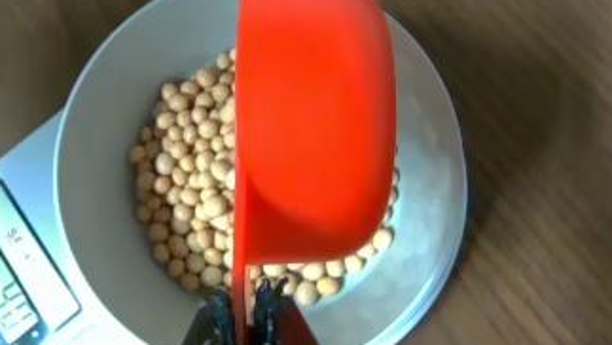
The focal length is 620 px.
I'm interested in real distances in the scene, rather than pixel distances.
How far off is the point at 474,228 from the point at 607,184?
54mm

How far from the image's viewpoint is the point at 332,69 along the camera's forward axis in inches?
3.70

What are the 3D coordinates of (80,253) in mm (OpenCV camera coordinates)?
(-68, 24, 179)

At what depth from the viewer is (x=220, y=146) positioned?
21.1 centimetres

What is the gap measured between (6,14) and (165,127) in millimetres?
128

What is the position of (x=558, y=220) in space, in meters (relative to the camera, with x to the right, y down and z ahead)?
(0.098, 0.018, 0.257)

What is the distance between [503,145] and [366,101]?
0.181 meters

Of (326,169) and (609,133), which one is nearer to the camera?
(326,169)

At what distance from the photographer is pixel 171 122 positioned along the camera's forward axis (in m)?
0.215

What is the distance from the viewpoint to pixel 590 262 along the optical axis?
25.5 cm

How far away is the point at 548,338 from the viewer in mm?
252

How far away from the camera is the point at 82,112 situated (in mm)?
186

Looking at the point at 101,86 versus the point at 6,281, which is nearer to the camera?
the point at 101,86

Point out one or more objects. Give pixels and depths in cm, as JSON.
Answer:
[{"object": "scoop", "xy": [315, 116], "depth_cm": 9.2}, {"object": "beans", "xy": [182, 182], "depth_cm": 21.2}]

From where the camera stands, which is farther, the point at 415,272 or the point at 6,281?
the point at 6,281

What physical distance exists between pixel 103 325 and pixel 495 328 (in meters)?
0.152

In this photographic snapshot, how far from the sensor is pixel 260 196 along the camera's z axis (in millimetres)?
91

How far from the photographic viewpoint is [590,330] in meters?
0.251
